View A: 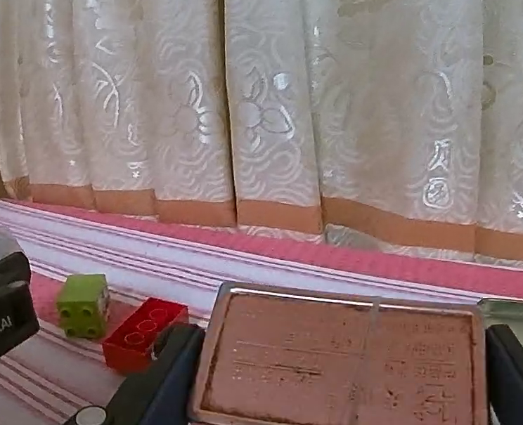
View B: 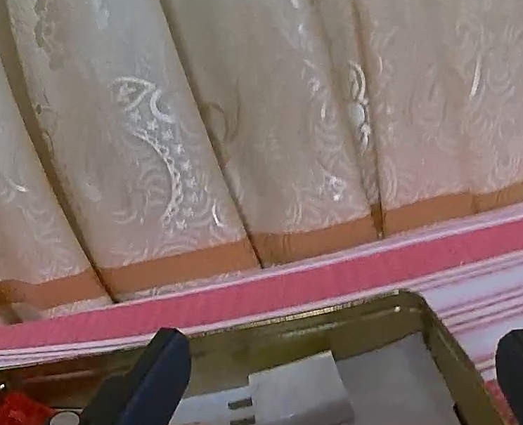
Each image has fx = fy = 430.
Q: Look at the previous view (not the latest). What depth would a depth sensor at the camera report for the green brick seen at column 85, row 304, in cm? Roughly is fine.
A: The camera is 28 cm from the green brick seen at column 85, row 304.
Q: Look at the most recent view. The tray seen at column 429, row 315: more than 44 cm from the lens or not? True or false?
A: False
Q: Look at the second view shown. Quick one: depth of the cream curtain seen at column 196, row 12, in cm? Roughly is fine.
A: Maybe 33 cm.
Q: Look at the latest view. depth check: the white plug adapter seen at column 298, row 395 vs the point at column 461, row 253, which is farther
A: The point at column 461, row 253, by depth.
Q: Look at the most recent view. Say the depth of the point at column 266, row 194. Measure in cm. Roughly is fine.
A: Maybe 38 cm.
